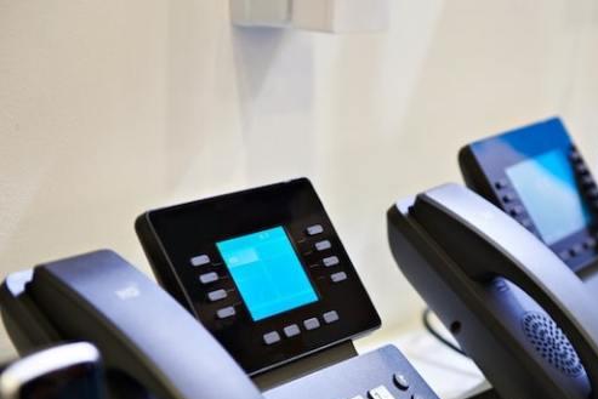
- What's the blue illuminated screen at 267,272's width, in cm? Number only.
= 5.3
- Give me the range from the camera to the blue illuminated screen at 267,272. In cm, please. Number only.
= 98.7
